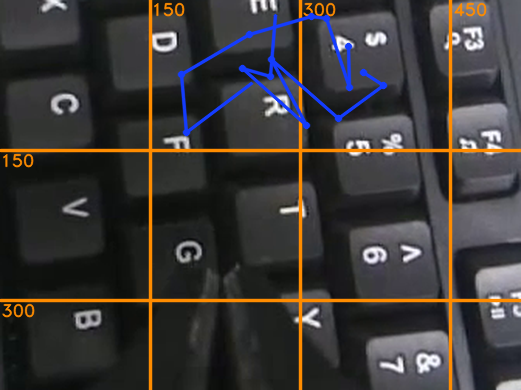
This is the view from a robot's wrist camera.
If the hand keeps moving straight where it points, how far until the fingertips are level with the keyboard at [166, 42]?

about 3.5 cm

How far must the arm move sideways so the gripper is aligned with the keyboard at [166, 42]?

0.9 cm to the left

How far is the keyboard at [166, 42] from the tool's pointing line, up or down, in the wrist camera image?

4.4 cm up

